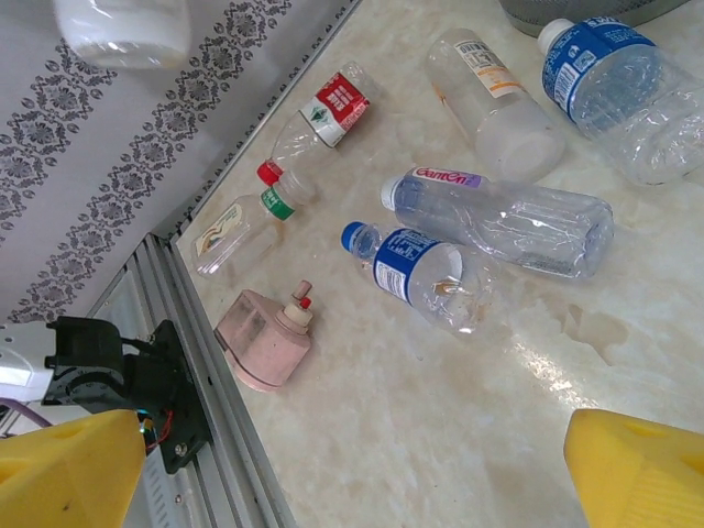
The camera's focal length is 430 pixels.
- closest between the surface at column 12, row 375 and the surface at column 183, row 411: the surface at column 12, row 375
- the surface at column 12, row 277 depth value: 67 cm
- real distance the surface at column 558, row 492 to the surface at column 576, row 254: 15 cm
- closer to camera (the surface at column 210, row 463 vs the surface at column 576, row 254): the surface at column 576, row 254
